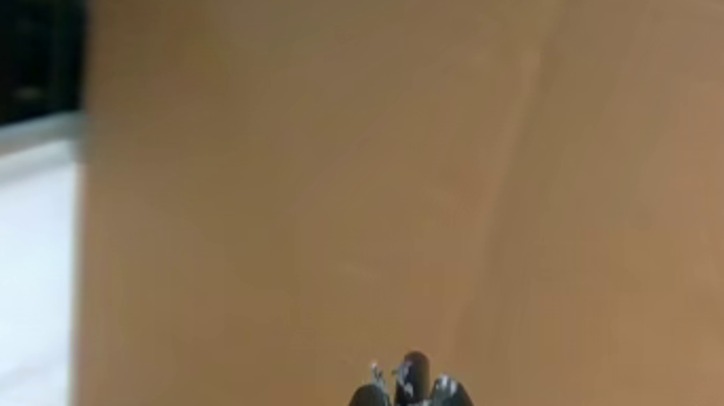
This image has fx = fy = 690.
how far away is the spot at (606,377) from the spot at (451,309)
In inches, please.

5.3 inches

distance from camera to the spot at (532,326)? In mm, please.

553 millimeters

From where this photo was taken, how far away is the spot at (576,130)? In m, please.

0.491 meters

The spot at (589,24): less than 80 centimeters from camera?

yes

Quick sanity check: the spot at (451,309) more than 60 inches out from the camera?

no

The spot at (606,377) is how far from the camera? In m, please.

0.540 meters

